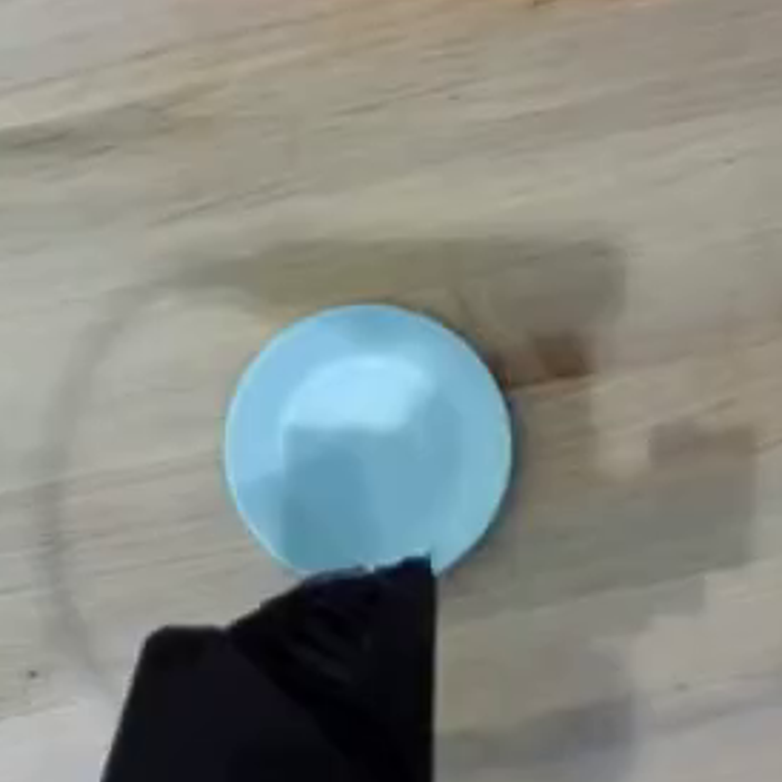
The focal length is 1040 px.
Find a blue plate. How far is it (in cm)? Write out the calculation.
Location: (369, 426)
Edge pixels: (226, 439), (509, 439)
Span in pixels = 509 - 226 = 283 px
Physical span ≈ 11.4 cm
Depth = focal length · physical span / span in pixels = 1040 · 11.4 / 283 = 41.9 cm
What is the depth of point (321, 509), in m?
0.42
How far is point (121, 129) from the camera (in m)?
0.41
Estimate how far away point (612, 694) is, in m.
0.45
